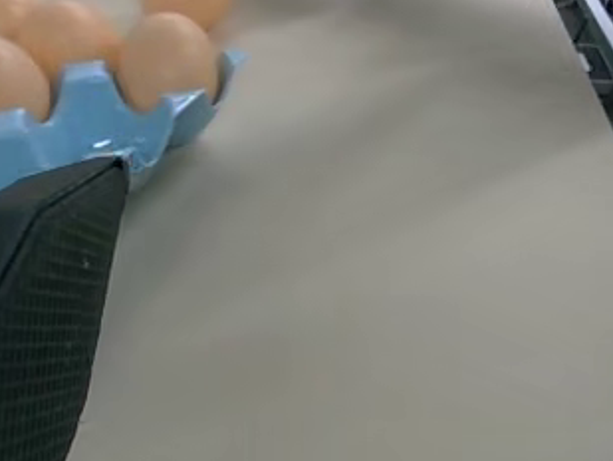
Taking the point at (44, 92) as the reference, the point at (427, 16) is farther away by 143 millimetres.
Measured from the camera, the point at (306, 50) is 395 millimetres away.
Between the point at (96, 134) and the point at (223, 66), the one that comes first in depth is the point at (96, 134).
The image puts the point at (483, 207) at a depth of 294 millimetres.
The z-distance from the camera to the point at (312, 283) is 262 millimetres.
A string stretched from the point at (96, 134) to the point at (483, 207) would measure 146 millimetres.
